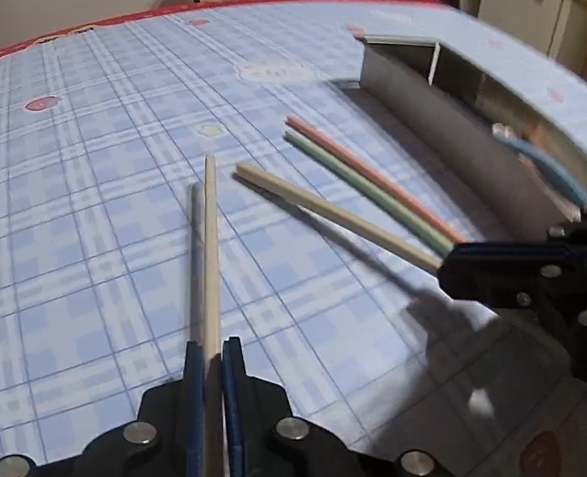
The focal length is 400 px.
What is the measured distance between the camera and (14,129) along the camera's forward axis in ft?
0.752

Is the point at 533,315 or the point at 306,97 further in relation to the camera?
the point at 306,97

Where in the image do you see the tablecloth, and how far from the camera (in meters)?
(13,242), 0.160 meters

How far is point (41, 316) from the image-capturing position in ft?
0.448

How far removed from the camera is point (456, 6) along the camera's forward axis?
122.4 centimetres

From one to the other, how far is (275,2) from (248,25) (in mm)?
135

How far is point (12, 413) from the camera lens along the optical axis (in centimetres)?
10.7

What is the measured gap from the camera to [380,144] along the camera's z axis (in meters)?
0.253

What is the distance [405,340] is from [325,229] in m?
0.065

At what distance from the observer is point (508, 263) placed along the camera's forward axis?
129 mm

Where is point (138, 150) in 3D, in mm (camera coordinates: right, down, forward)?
(-89, -53, 220)

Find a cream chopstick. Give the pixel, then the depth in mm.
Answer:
(209,253), 155 mm

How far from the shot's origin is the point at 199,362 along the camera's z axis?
0.106 m

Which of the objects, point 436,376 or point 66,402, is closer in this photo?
point 66,402

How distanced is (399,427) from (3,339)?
0.155 metres

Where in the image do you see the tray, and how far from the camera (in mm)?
(424,110), 245 mm

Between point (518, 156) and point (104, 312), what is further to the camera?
point (518, 156)

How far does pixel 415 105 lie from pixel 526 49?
1.675ft

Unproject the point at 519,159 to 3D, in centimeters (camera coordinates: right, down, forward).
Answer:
(12.3, -4.2, 18.8)

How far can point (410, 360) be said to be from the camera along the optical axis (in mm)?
148
